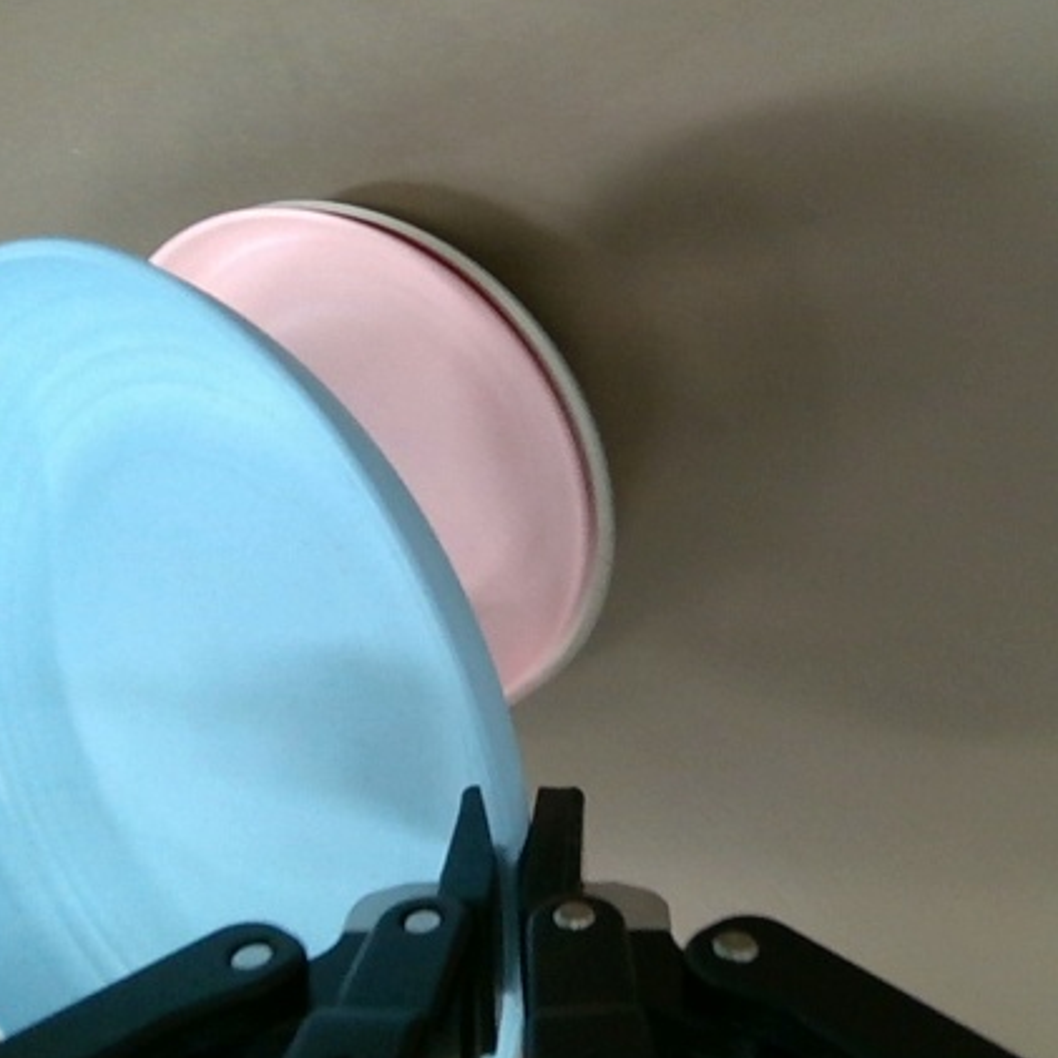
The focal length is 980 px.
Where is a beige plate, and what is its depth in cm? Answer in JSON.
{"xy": [586, 446], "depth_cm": 29.8}
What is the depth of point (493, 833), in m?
0.140
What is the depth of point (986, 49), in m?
0.232
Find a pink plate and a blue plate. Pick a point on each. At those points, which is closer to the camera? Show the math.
Pink plate: at (443, 446), depth ≈ 31.9 cm
Blue plate: at (154, 659), depth ≈ 21.4 cm
Compare the depths: 21.4 < 31.9
Closer to the camera: blue plate
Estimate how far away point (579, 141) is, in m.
0.282
